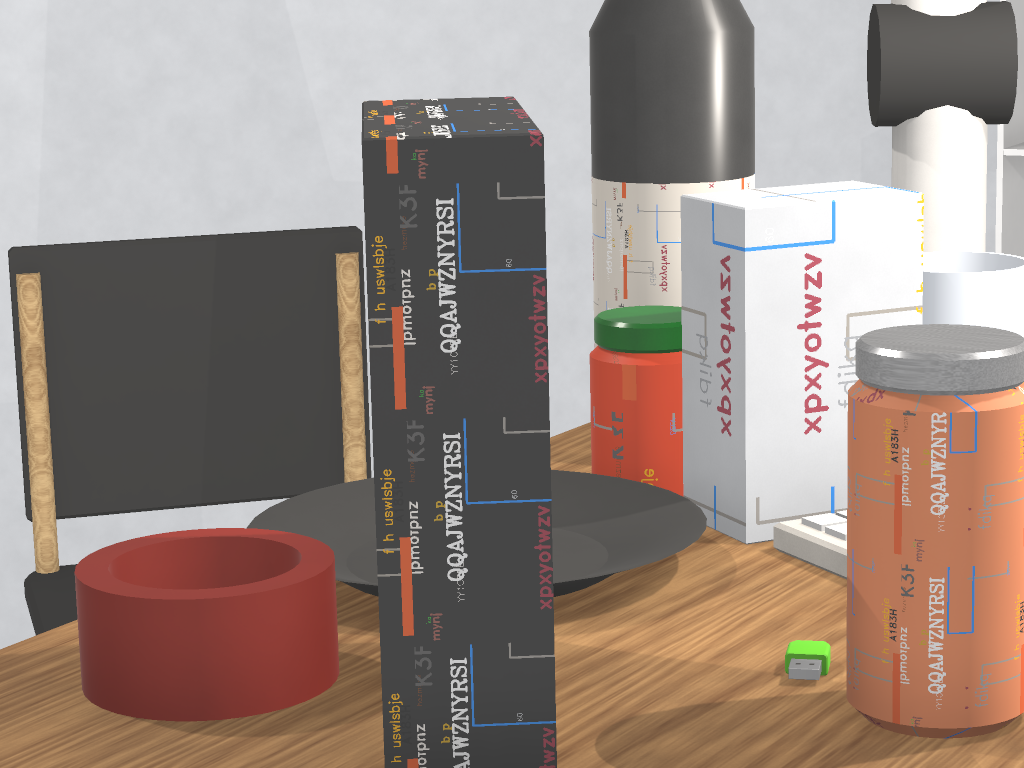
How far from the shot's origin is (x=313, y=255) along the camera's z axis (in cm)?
282.2

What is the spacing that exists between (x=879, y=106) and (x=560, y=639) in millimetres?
597

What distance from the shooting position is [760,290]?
1.087 m

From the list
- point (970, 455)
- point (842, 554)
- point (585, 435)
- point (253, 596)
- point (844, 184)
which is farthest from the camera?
point (585, 435)

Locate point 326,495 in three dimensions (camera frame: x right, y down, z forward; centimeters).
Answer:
(-9.1, 5.5, 114.5)

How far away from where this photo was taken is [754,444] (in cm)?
110.0

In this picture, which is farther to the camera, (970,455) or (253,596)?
(253,596)

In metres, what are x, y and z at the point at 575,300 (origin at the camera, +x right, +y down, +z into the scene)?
(0.106, -0.139, 3.904)

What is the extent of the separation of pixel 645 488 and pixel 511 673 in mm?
331

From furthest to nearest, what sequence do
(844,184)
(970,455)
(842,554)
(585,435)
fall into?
(585,435)
(844,184)
(842,554)
(970,455)

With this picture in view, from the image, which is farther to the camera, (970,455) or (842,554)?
(842,554)

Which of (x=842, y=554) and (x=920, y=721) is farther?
(x=842, y=554)

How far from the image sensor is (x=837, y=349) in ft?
3.643

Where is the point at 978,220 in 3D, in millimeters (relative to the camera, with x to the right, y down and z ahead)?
(295, -103, 1481)

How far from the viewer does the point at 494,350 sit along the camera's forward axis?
0.796 meters

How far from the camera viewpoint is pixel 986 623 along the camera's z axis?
836mm

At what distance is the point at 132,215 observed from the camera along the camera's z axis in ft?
12.060

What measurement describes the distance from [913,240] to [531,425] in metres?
0.375

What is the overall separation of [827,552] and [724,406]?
9.6 cm

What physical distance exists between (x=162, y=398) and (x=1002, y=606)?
2056 millimetres

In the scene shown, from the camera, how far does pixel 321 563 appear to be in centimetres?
92.0

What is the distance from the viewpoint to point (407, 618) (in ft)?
2.667

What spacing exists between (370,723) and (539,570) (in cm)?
11.1
